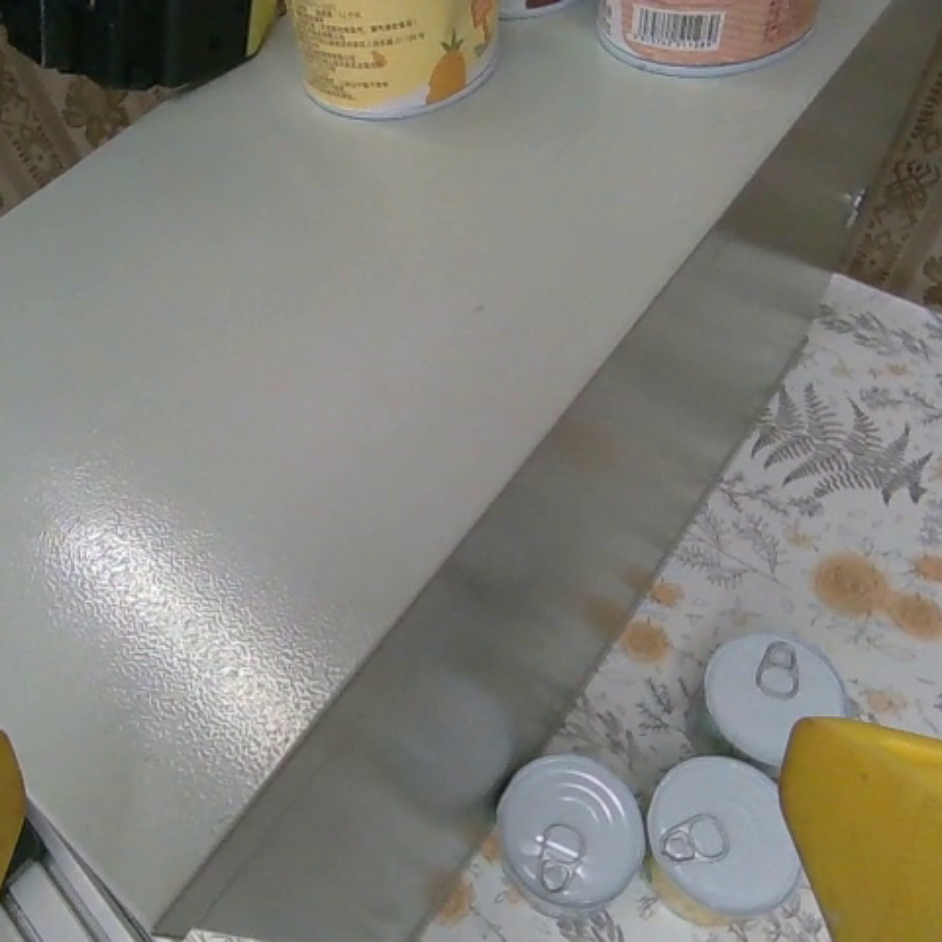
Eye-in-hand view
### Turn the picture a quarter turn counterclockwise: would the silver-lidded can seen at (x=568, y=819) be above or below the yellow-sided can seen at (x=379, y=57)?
above

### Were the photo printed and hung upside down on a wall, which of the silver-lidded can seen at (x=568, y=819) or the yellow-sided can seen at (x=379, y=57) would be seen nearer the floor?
the yellow-sided can

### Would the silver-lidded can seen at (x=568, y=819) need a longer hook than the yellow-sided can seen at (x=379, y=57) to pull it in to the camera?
yes

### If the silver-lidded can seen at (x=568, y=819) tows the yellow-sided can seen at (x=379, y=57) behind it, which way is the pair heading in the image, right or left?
right

